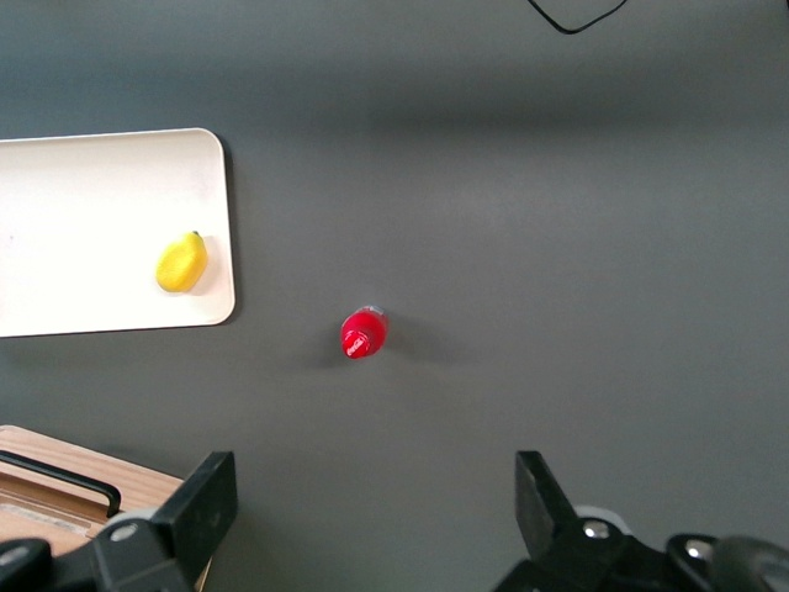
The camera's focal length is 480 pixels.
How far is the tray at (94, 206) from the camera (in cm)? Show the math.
Real size: about 26.6 cm
Opposite edges: (107, 135), (118, 329)
Apparent size = sqrt((118 - 107)^2 + (329 - 135)^2) = 194 px
Distance = focal length * real size / apparent size = 480 * 26.6 / 194 = 65.8 cm
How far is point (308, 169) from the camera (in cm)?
64.8
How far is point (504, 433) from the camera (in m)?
0.667
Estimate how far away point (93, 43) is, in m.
0.637
